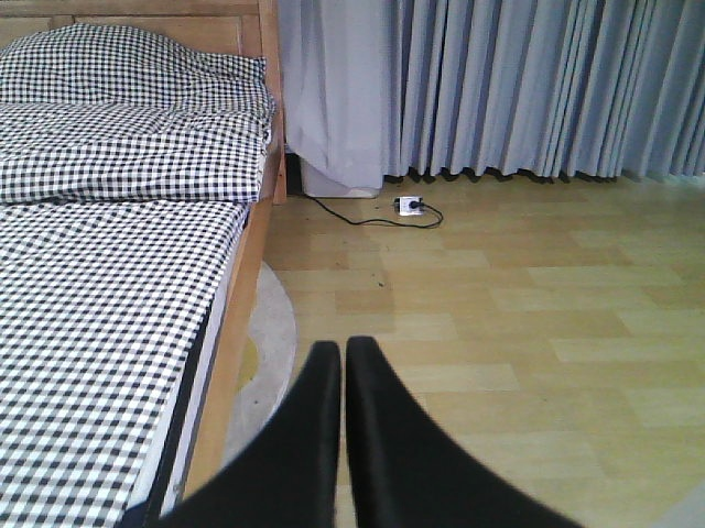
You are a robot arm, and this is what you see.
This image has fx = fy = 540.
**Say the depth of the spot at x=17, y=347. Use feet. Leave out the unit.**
2.6

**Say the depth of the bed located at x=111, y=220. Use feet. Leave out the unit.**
3.6

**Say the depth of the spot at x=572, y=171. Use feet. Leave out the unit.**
8.2

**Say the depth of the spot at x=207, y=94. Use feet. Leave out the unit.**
5.9

